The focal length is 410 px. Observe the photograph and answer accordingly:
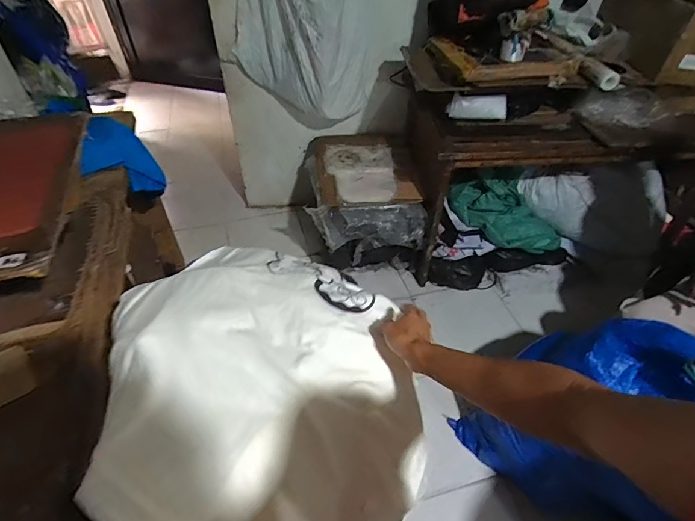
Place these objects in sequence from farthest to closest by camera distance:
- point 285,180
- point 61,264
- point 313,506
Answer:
1. point 285,180
2. point 61,264
3. point 313,506

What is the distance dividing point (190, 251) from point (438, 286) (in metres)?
1.457

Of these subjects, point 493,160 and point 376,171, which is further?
point 376,171

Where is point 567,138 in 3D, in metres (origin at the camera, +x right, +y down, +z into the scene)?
(0.813, -0.452, 1.509)

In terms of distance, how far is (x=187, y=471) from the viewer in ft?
1.774

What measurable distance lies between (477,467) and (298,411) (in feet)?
3.539

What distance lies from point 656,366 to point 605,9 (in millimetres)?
2070

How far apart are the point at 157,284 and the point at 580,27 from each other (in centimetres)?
203.7

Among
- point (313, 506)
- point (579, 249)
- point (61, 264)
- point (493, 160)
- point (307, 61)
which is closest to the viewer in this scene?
point (313, 506)

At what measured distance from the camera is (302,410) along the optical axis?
59.4 cm

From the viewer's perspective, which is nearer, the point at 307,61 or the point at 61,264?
the point at 61,264

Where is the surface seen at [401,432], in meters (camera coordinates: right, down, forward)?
(0.089, 0.284, 0.669)

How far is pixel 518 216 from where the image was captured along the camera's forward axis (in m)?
1.909

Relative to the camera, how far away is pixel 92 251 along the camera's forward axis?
0.929 metres

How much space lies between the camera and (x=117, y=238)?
105.9 centimetres

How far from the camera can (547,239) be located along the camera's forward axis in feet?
6.442

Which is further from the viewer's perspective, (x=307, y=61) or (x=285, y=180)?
(x=285, y=180)

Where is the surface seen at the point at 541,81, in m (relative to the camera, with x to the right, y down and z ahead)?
(0.695, -0.643, 1.462)

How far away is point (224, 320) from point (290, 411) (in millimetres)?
189

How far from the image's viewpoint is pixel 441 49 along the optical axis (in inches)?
62.63

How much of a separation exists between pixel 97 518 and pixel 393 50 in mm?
2150

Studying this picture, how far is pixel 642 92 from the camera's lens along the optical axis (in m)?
1.494

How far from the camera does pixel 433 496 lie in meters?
1.328
